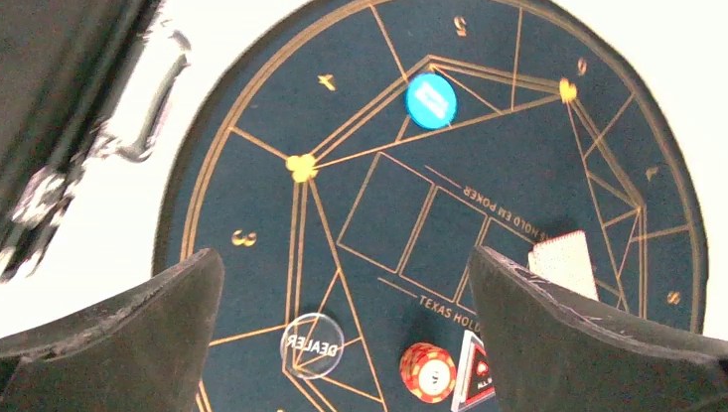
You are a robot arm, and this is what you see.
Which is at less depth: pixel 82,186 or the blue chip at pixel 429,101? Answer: pixel 82,186
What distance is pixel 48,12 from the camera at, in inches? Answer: roughly 8.4 in
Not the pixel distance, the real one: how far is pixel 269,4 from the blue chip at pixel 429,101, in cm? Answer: roughly 15.8 cm
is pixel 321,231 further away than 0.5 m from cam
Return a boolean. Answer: false
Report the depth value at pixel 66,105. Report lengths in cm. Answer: roughly 22.7 cm
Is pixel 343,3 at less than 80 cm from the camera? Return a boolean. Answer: true
